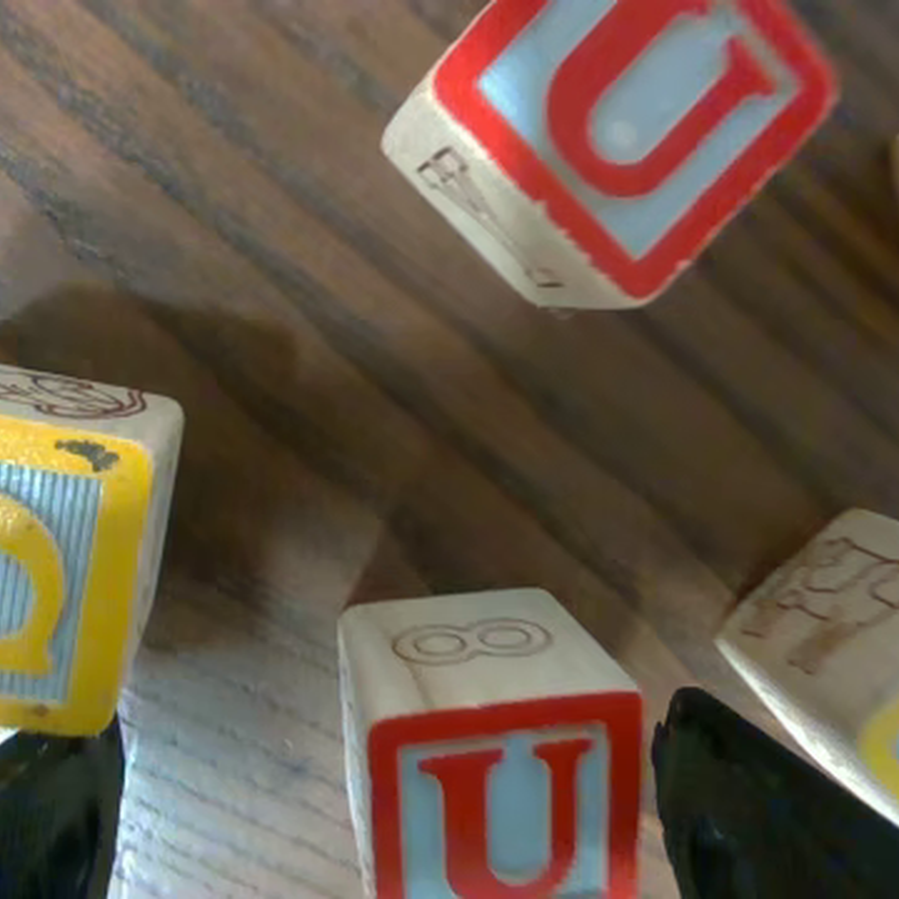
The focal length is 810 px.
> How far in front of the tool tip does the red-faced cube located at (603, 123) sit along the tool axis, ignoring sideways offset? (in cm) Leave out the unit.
0.8
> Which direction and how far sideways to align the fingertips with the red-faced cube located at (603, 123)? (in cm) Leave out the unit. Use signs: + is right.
2.1
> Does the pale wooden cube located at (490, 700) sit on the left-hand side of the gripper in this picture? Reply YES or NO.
NO
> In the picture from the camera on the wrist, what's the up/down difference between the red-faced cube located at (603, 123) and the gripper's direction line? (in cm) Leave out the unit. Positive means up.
6.6
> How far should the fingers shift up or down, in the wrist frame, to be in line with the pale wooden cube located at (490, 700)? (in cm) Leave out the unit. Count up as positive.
1.2
